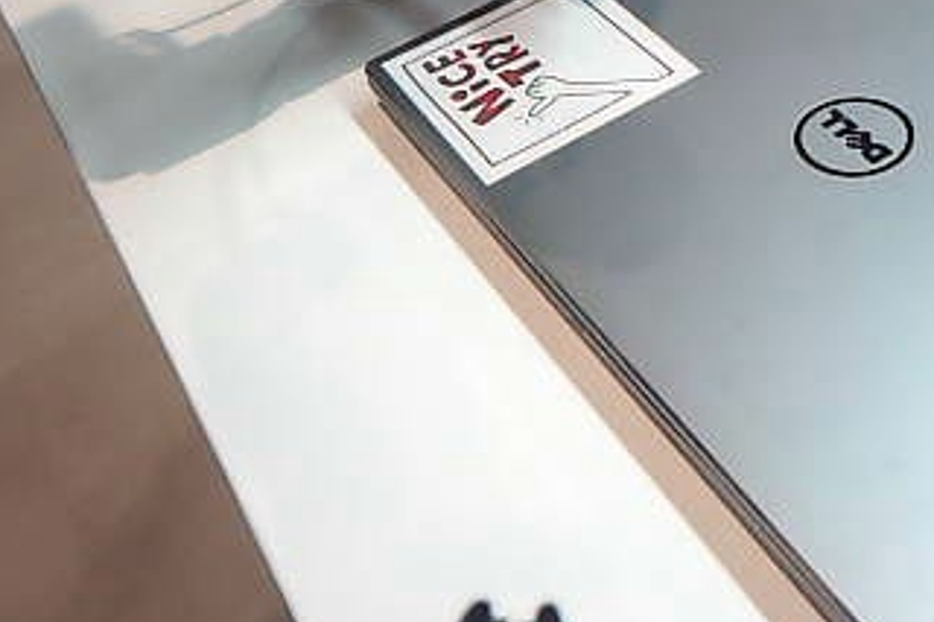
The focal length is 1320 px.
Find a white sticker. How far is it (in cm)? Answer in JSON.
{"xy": [515, 83], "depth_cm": 50.3}
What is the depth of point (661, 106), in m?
0.48
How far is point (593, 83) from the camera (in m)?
0.50
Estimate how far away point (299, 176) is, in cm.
50.3
